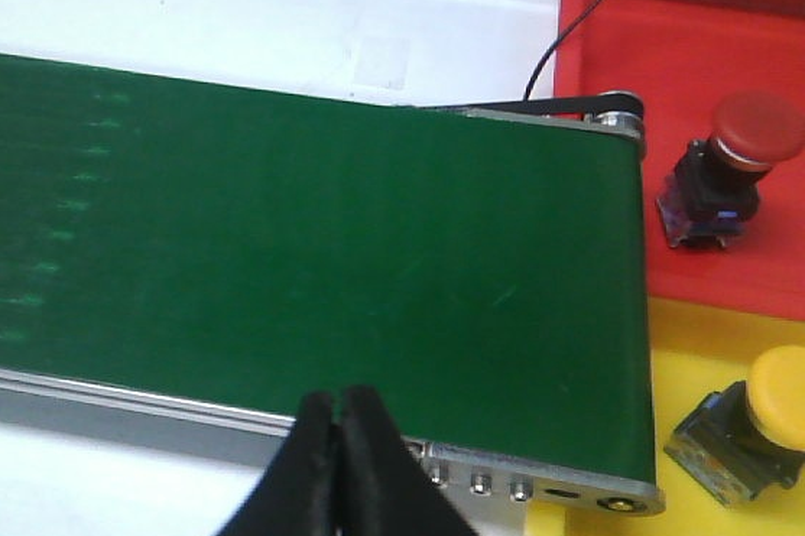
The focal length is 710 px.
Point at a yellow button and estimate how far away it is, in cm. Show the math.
Location: (778, 373)
Endpoints: (776, 348), (776, 444)
Size in pixels = 444 - 348 = 96 px
Physical size ~ 3.2 cm
Distance = focal length * physical size / size in pixels = 710 * 3.2 / 96 = 23.7 cm
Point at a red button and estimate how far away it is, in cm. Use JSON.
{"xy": [758, 124], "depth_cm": 30.1}
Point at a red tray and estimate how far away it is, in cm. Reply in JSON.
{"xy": [704, 23], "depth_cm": 44.0}
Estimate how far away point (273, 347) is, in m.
0.259
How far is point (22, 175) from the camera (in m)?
0.298
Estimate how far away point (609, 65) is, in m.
0.424
